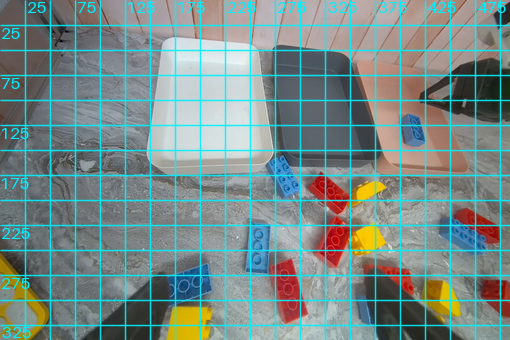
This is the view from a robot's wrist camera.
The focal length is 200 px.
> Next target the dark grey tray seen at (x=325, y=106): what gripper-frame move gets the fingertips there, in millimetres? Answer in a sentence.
From the current fingertip position, the dark grey tray seen at (x=325, y=106) is reached by moving 132 mm right, 3 mm up and 385 mm forward.
